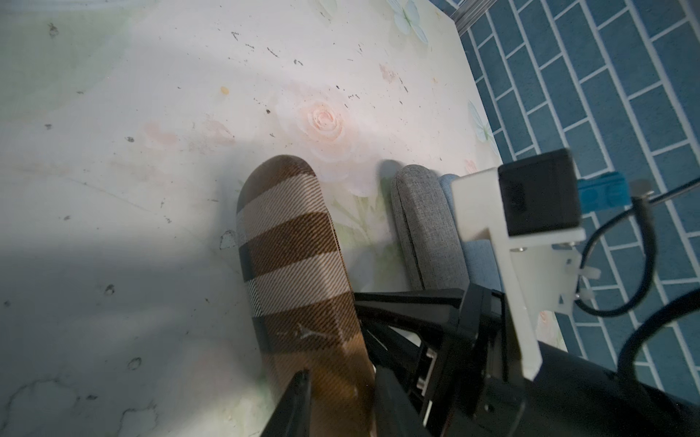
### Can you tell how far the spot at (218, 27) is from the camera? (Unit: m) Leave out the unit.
0.19

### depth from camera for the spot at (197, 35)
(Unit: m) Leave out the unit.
0.18

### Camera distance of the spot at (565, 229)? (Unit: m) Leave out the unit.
0.10

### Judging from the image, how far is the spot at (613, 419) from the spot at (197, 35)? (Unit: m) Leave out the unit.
0.31

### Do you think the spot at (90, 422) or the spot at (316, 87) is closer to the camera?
spot at (90, 422)

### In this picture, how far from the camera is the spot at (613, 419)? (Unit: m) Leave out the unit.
0.10

